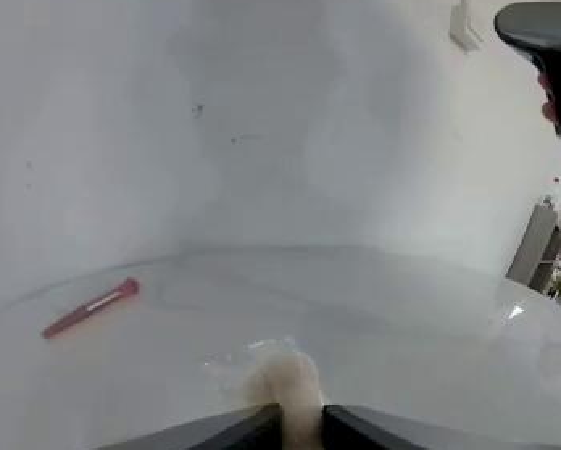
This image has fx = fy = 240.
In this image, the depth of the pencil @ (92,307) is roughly 21.8 centimetres.
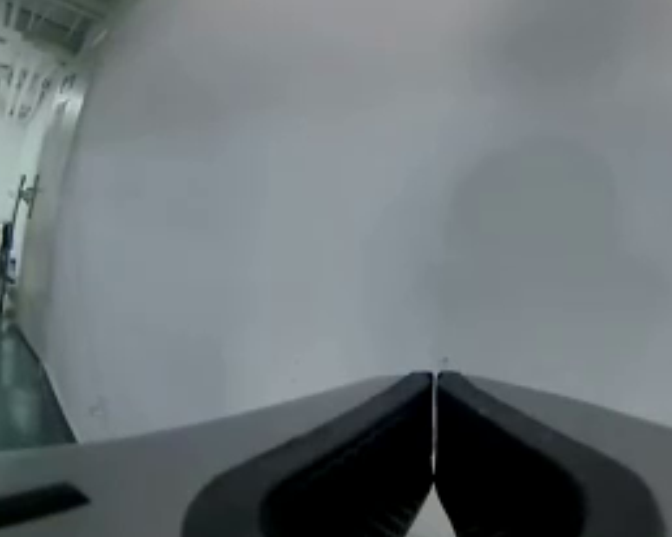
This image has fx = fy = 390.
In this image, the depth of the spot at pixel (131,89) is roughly 140.6 centimetres.
